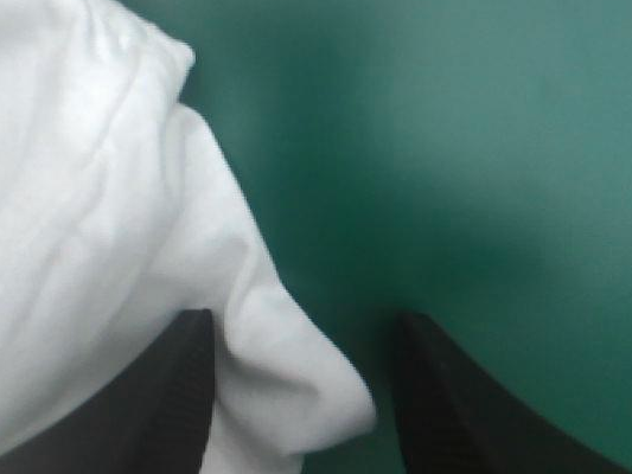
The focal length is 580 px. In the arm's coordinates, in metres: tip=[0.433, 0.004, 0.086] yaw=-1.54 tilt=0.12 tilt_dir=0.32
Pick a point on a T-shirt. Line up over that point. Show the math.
T-shirt: at (299, 382)
Where the gripper would land: (303, 353)
Gap right in the image ≈ 0.000 m
Gap up in the image ≈ -0.006 m
Image right, in the arm's axes = (cos(yaw), sin(yaw)) = (cos(-1.54), sin(-1.54)) = (0.031, -1.000)
Image up, in the arm's axes = (-sin(yaw), cos(yaw)) = (1.000, 0.031)
Move = gap right * image right + gap up * image up = 0.000 * (0.031, -1.000) + (-0.006) * (1.000, 0.031) = (-0.006, 0.000) m
New position = tip + move = (0.433, 0.004) + (-0.006, 0.000) = (0.427, 0.004) m
Distance to move = sqrt((-0.006)^2 + 0.000^2) = 0.006 m
Lined up before moving (within 0.02 m)? 0.006 < 0.02, so yes
